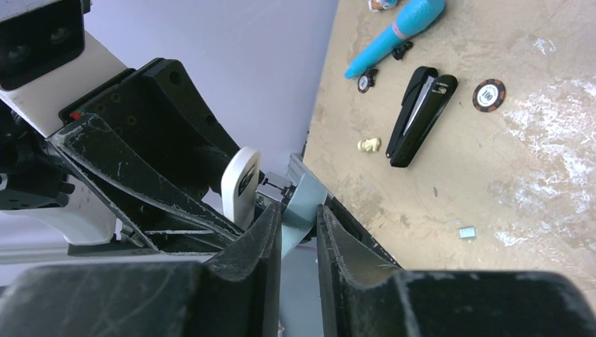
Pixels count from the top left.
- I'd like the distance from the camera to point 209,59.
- 27.8 inches
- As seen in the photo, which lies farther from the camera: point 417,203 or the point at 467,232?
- point 417,203
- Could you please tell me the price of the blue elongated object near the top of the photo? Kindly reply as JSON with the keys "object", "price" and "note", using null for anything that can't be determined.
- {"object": "blue elongated object", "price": null, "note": "The price can't be told from the photo."}
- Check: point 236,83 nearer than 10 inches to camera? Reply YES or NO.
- NO
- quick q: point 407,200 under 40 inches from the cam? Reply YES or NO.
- YES
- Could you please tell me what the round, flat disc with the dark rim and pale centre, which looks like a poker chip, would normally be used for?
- A poker chip is normally used to stand in for money when betting in games.
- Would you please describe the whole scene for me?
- A robot's black gripper is in the foreground, with white and black robot arm parts on the left. Beyond it is a worn, wood-toned surface with several small objects scattered on it, including a blue elongated item, a black stapler-like object and a round disc. A plain, pale lilac-grey area fills the background on the left.
